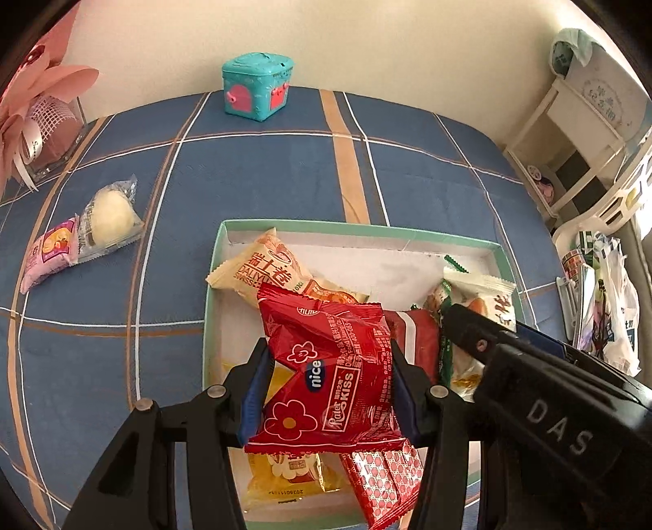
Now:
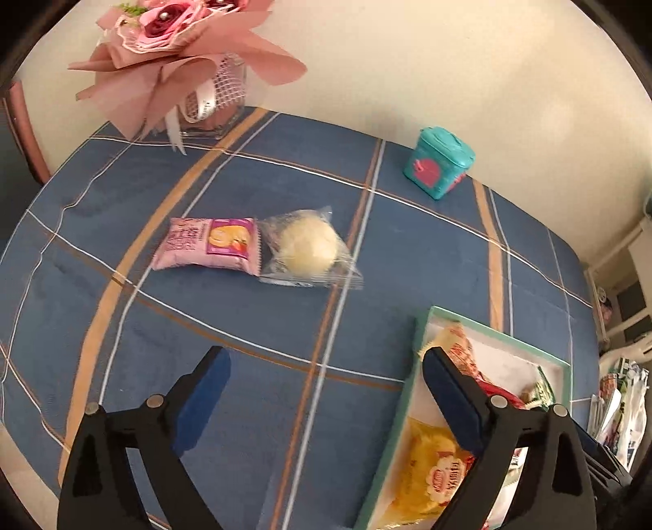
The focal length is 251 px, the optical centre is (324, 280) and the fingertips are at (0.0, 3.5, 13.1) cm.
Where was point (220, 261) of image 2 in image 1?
[54, 264]
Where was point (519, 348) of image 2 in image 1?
[400, 238]
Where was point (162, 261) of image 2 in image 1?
[25, 284]
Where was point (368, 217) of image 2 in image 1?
[173, 167]
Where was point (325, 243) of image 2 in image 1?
[107, 209]
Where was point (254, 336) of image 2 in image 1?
[87, 317]
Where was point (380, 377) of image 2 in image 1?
[192, 321]
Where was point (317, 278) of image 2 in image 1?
[109, 242]
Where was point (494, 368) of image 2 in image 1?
[364, 272]
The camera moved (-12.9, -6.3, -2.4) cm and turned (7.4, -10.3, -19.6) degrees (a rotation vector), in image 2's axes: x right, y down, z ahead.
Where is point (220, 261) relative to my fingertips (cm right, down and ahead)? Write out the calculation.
Match in image 1: (54, 264)
Lens distortion: too large to triangulate
Depth ≈ 20.6 cm
Right of the camera ≈ -9.1 cm
Down from the camera ≈ -1.6 cm
Offset = (right, down, depth) − fingertips = (-9.1, -1.6, 20.6) − (0.0, 3.5, 13.1) = (-9.1, -5.1, 7.5) cm
Is that point where the fingertips would close? no
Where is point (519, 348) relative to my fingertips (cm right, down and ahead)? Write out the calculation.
Match in image 1: (400, 238)
Lens distortion: too large to triangulate
Depth ≈ 22.8 cm
Right of the camera ≈ 23.7 cm
Down from the camera ≈ 8.3 cm
Offset = (right, down, depth) − fingertips = (23.7, 8.3, 22.8) − (0.0, 3.5, 13.1) = (23.7, 4.8, 9.7) cm
Is that point where the fingertips would close? no
